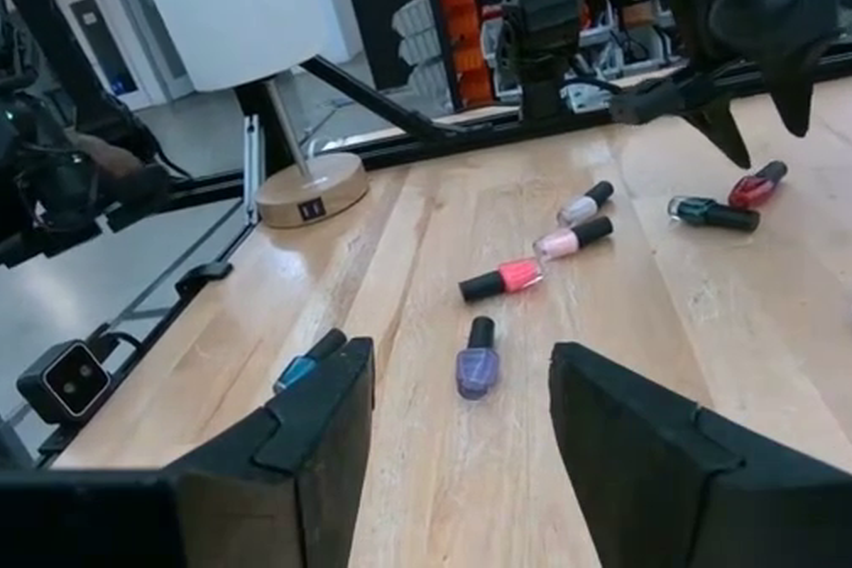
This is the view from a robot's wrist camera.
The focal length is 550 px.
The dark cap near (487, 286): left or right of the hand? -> right
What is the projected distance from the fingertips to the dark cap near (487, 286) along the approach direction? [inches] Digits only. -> 10.9
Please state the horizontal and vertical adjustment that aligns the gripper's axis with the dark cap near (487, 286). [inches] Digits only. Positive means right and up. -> [2.0, -3.9]
